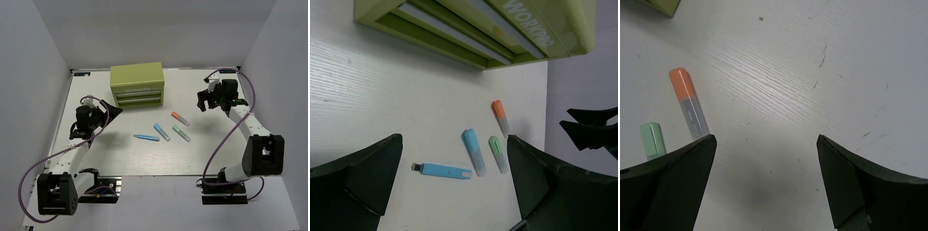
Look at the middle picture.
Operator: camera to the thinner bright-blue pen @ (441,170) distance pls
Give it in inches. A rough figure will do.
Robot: Approximately 13 in.
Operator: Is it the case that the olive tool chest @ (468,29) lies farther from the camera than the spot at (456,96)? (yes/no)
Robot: No.
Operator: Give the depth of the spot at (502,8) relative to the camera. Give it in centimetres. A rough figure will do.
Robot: 18 cm or so.
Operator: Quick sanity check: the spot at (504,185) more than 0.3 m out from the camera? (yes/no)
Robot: Yes.
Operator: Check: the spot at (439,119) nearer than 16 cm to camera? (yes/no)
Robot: No.
